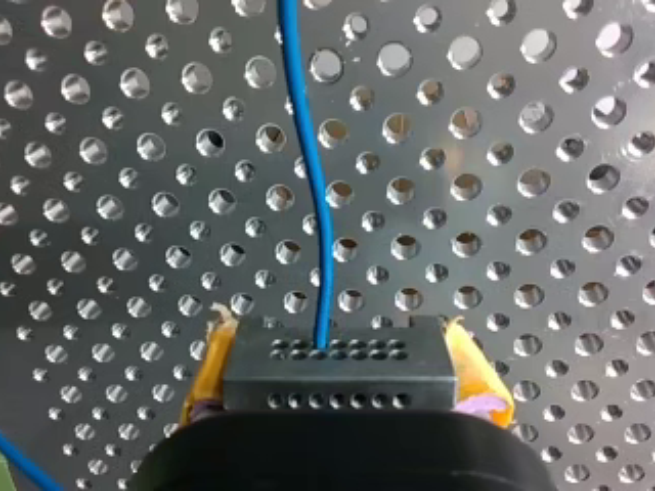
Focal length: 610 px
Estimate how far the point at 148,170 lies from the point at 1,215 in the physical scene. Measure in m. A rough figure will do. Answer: 0.06 m
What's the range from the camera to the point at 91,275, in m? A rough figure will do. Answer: 0.23 m
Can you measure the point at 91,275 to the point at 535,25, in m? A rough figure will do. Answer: 0.17 m
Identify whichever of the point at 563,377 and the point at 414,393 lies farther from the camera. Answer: the point at 563,377
